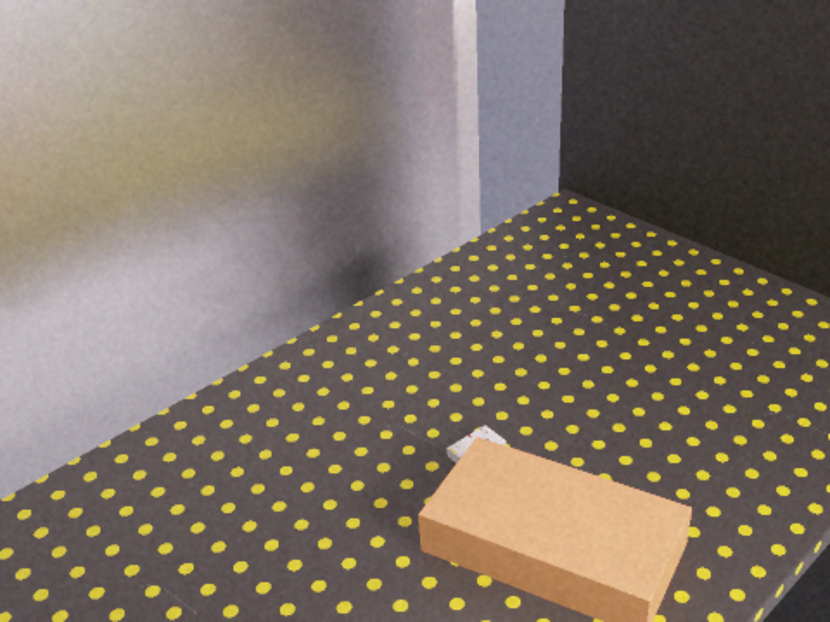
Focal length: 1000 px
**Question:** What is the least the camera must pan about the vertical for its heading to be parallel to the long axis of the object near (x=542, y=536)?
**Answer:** about 58°

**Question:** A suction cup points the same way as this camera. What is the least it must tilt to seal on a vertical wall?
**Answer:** about 35°

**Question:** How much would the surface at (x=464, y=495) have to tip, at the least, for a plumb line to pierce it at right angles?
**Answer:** about 0°

